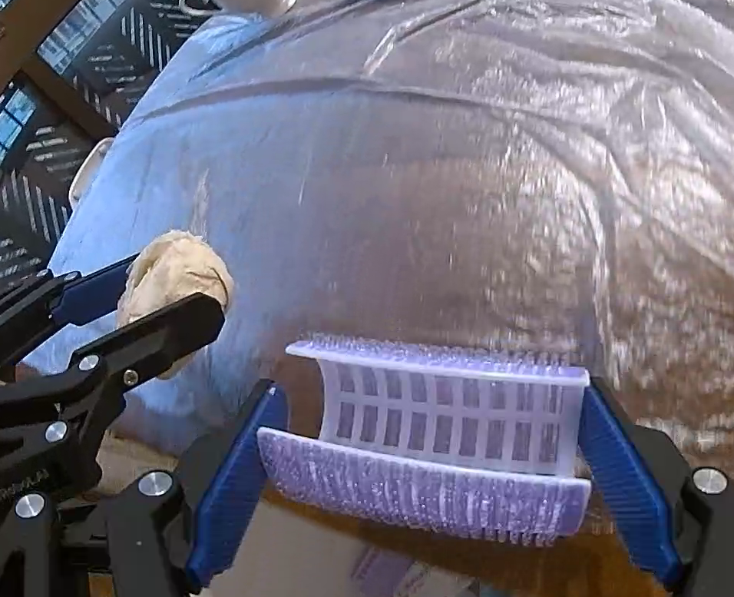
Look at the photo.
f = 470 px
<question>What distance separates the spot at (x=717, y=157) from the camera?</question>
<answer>5.5 in</answer>
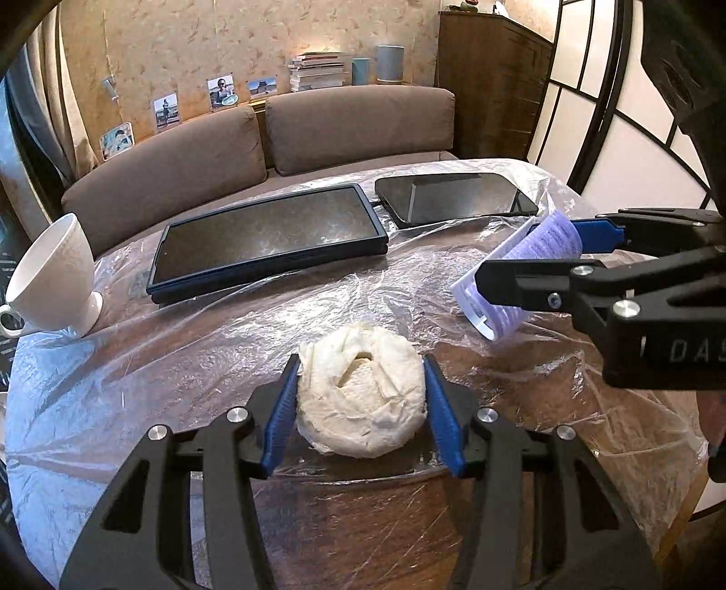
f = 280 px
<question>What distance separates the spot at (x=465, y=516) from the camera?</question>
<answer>3.2 in</answer>
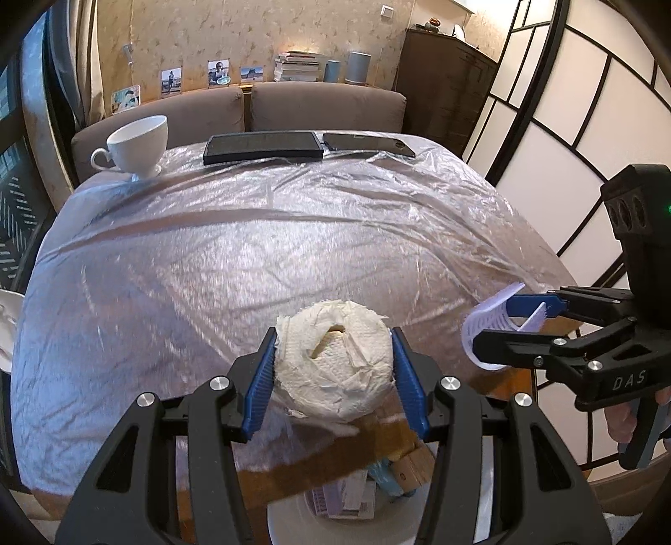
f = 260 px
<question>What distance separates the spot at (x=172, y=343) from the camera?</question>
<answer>5.6 in</answer>
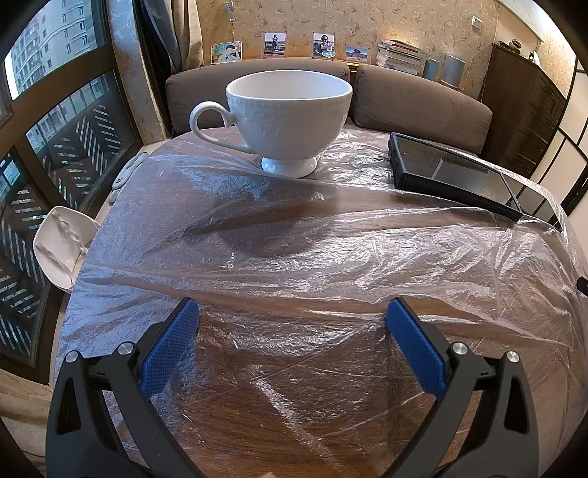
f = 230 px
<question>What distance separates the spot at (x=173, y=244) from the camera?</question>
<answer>5.2 in</answer>
